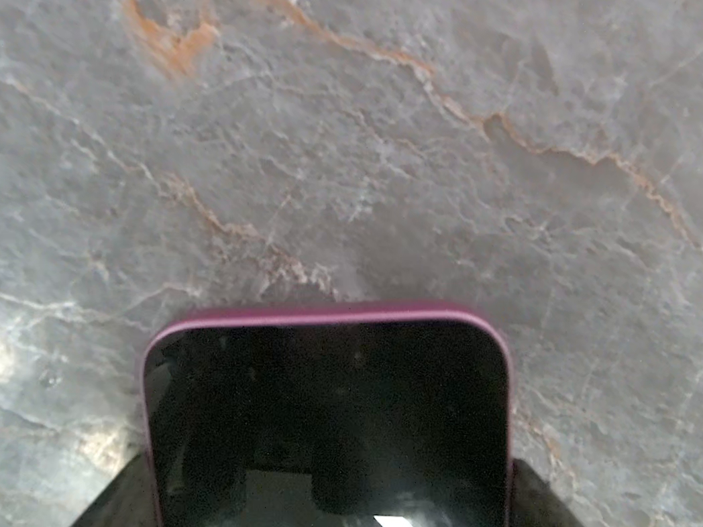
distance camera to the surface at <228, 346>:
0.090m
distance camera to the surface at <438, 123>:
0.097m
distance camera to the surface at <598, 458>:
0.127m
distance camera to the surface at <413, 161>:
0.097m
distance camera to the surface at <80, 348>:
0.093m
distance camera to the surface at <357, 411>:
0.094m
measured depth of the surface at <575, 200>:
0.108m
